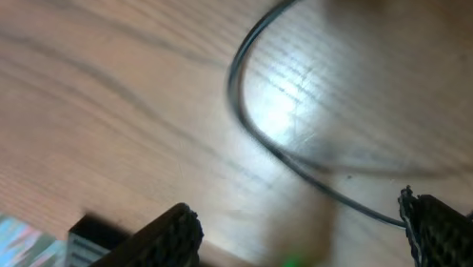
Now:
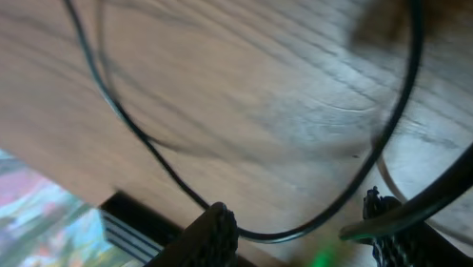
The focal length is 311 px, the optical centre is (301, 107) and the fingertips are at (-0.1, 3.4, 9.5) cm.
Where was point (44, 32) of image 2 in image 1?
[44, 55]
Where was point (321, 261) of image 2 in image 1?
out of view
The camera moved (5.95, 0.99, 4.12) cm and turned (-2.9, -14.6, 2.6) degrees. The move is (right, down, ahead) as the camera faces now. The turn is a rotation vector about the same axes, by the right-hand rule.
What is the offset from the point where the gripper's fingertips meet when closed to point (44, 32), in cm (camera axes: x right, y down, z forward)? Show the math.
Same point in image 1: (44, 55)
Lens distortion: small
Corrected for the turn = (44, 55) rotated by (2.9, 14.6, -2.6) degrees = (153, 56)
Parallax in x = 153 - 44 = 109 px
Pixels from centre = 153 - 301 = -148 px
Depth = (focal length · move right - pixels from centre · move ahead) / parallax = (311 · 5.95 - (-148) · 4.12) / 109 = (1850.45 - (-609.76)) / 109 = 2460.21 / 109 = 22.6 cm
Right of the camera ≈ -19.0 cm
Down from the camera ≈ -5.5 cm
Offset = (right, down, depth) - fingertips = (-19.0, -5.5, 22.6) - (-0.1, 3.4, 9.5) = (-18.9, -8.9, 13.1) cm
Between the fingers? no
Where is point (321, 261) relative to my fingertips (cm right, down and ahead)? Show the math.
Same point in image 1: out of view, so can't triangulate
Depth ≈ 22.0 cm
Right of the camera = (x - centre x) · depth / focal length = (321 - 301) · 22.0 / 311 = 1.4 cm
Down from the camera = (y - centre y) · depth / focal length = (261 - 107) · 22.0 / 311 = 10.9 cm
Offset = (right, down, depth) - fingertips = (1.4, 10.9, 22.0) - (-0.1, 3.4, 9.5) = (1.5, 7.5, 12.5) cm
Between the fingers? no
